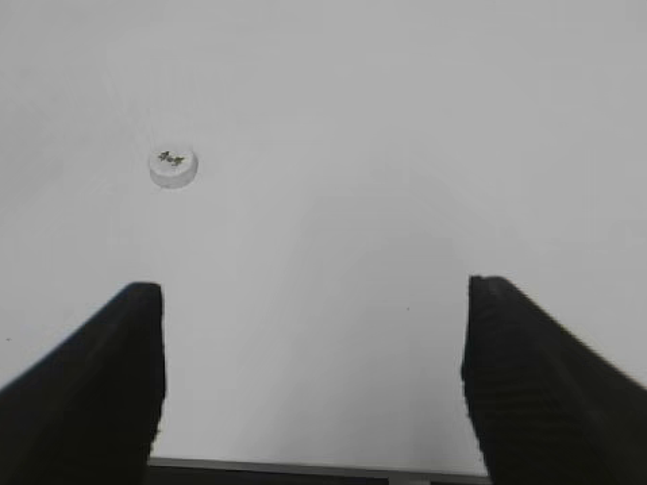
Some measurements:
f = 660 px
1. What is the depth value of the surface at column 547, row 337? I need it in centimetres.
roughly 9.6 centimetres
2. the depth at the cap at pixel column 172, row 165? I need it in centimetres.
roughly 41.9 centimetres
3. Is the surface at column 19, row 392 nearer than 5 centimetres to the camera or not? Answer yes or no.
no
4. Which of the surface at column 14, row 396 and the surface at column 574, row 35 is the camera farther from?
the surface at column 574, row 35
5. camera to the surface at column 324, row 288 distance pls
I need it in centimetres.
roughly 38.7 centimetres
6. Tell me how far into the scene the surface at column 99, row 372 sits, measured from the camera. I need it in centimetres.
roughly 9.0 centimetres
